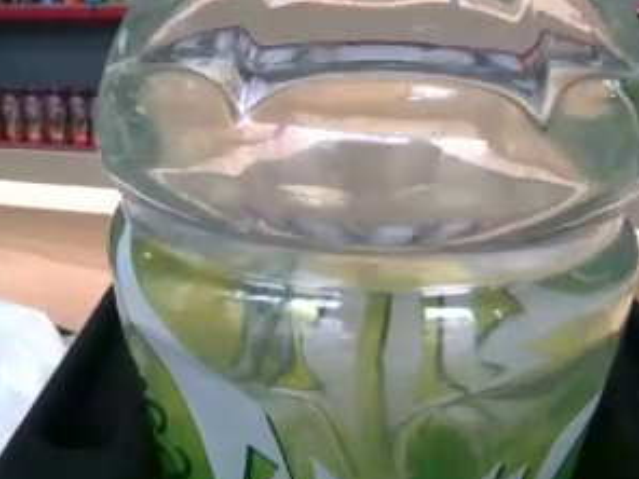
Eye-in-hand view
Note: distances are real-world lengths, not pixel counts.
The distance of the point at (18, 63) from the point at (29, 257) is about 177.0 cm.
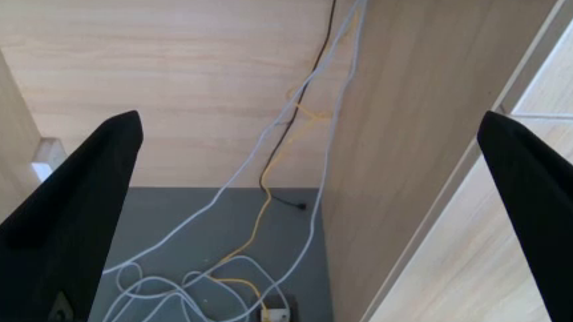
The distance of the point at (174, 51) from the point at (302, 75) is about 28.7 cm.
